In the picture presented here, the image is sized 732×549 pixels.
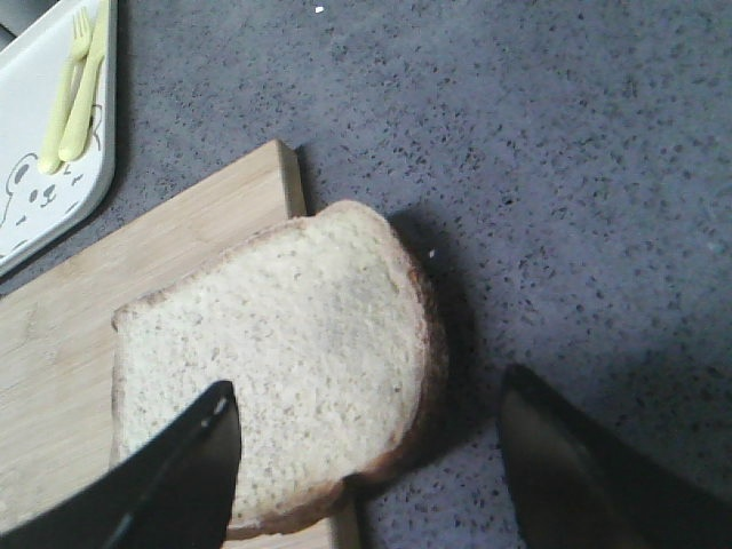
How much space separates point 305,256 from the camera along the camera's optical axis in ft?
0.69

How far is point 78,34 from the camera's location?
461 mm

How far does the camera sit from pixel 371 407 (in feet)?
0.57

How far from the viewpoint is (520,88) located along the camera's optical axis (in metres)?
0.23

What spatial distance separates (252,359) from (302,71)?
0.18 meters

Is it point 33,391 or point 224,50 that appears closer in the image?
point 33,391

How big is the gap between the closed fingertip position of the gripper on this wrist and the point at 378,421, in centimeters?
5.6

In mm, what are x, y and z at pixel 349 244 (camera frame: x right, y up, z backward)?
(-5, 6, -202)

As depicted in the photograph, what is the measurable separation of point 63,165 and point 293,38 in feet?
0.63

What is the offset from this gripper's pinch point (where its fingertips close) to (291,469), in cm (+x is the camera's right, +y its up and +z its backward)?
(-2.5, -3.3, -6.1)

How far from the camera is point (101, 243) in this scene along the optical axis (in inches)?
12.18

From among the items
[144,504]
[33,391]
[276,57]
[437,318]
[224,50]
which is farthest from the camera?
[224,50]

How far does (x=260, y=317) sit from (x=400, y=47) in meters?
0.16

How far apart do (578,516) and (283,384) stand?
0.420 ft

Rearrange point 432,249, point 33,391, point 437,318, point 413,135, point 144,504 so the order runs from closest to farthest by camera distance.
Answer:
1. point 144,504
2. point 437,318
3. point 432,249
4. point 413,135
5. point 33,391

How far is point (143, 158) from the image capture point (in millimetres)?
355

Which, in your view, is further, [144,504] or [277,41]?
[277,41]

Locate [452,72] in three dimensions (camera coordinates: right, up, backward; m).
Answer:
(0.041, 0.085, -0.256)

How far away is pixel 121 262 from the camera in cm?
29.5

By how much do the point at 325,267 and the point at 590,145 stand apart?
106mm

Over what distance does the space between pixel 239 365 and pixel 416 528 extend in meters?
0.08

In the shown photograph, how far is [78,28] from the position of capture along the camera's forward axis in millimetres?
464

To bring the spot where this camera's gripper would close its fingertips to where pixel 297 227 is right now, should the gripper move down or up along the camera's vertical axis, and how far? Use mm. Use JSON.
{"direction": "up", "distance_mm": 45}

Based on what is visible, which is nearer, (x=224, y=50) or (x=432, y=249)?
(x=432, y=249)

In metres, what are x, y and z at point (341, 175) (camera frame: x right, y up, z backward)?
(-0.010, 0.040, -0.264)

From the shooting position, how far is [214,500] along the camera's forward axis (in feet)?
0.31

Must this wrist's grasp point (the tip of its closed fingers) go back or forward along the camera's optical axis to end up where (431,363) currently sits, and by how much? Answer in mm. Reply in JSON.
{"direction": "forward", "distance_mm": 54}
